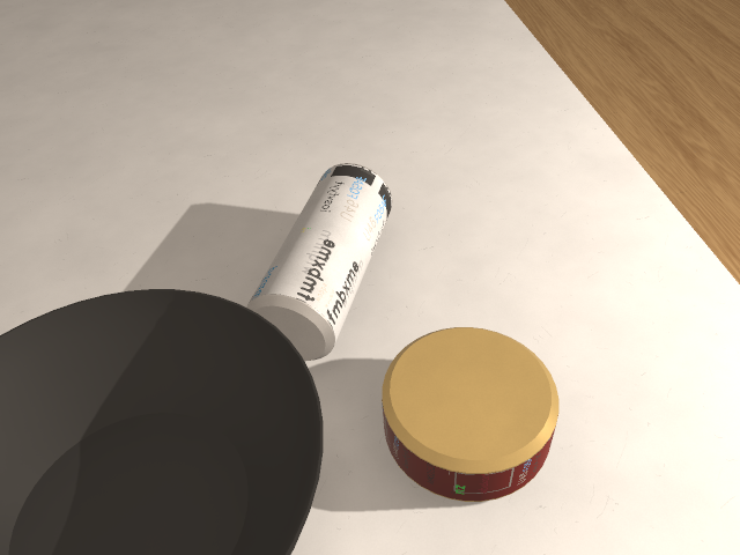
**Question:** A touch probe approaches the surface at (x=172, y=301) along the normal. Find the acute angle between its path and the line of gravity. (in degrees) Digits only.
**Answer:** 72

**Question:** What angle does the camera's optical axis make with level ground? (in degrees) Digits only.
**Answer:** 44

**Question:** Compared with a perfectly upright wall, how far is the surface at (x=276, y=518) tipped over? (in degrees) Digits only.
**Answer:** 43

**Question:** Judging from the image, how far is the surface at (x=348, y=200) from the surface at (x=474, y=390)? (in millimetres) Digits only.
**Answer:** 148

